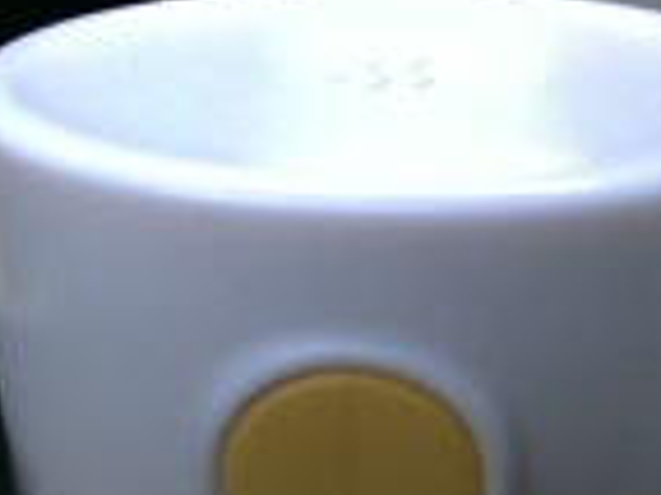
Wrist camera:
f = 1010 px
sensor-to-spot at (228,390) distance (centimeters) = 5.8
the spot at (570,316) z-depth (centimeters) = 5.7
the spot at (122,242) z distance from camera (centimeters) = 5.8
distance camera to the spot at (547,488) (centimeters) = 6.1
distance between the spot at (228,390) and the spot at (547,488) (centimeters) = 2.0
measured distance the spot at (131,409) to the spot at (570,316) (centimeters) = 2.7
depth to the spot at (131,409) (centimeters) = 6.2
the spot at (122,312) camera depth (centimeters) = 5.9
